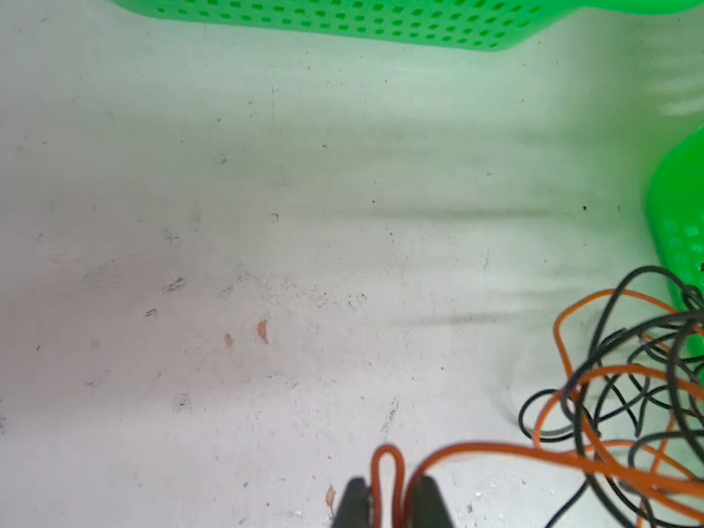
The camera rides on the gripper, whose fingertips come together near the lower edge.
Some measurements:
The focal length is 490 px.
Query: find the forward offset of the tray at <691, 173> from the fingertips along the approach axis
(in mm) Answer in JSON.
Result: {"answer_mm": 132}
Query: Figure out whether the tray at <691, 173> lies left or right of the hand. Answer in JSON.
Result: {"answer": "right"}
